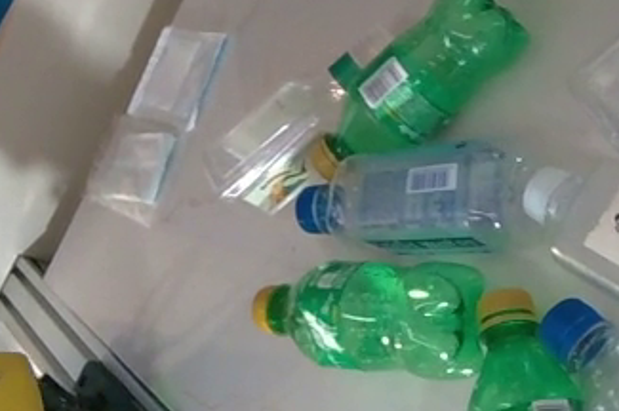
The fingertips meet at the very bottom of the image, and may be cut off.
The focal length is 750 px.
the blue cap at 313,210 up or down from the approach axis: down
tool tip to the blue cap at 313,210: 38.7 cm
